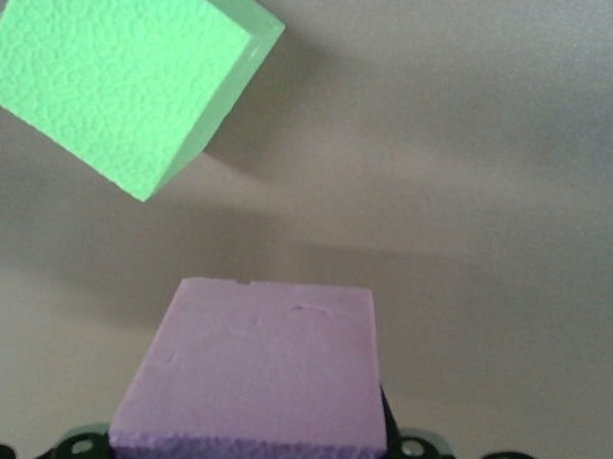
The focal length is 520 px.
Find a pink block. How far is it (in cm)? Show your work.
Position in the image: (246, 427)
Opposite edges: (121, 406), (381, 406)
Apparent size = 381 - 121 = 260 px
True size ≈ 5.9 cm
Depth = focal length × true size / apparent size = 520 × 5.9 / 260 = 11.8 cm
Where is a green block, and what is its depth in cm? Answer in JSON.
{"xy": [126, 46], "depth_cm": 13.8}
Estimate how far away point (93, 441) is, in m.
0.11
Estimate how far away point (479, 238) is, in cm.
21.5
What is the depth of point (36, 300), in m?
0.25
